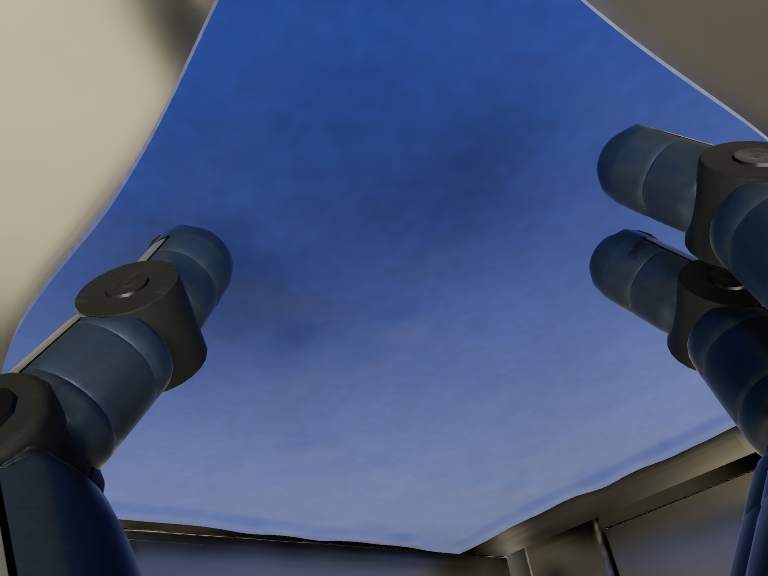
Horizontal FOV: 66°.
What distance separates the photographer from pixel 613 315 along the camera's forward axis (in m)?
0.216

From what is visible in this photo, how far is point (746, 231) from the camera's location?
0.085 meters

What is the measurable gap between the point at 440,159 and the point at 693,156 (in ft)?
0.206

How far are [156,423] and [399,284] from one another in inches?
4.80

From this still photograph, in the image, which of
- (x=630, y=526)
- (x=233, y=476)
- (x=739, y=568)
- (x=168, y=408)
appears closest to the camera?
(x=739, y=568)

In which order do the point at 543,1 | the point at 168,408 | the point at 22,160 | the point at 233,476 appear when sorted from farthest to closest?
1. the point at 233,476
2. the point at 168,408
3. the point at 22,160
4. the point at 543,1

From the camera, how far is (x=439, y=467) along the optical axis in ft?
1.023

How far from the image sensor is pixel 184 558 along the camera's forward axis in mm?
344

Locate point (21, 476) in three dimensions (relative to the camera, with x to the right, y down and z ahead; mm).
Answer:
(-43, 22, 70)

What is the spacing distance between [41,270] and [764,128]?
202 mm

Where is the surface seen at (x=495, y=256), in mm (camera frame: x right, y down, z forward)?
(34, -10, 182)

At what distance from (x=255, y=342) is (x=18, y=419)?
0.407 feet

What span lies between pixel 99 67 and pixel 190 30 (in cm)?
2.1

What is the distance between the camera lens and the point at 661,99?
14.1 centimetres

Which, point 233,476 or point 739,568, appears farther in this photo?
point 233,476

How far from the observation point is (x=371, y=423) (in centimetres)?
26.1

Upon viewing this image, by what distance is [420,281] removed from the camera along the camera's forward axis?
0.187 m

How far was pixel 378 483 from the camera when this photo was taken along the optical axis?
1.047 feet

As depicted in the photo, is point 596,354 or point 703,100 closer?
point 703,100

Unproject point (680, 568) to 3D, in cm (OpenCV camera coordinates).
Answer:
(20.0, 18.9, 40.2)

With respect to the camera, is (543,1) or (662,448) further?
(662,448)

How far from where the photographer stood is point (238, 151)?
14.0cm
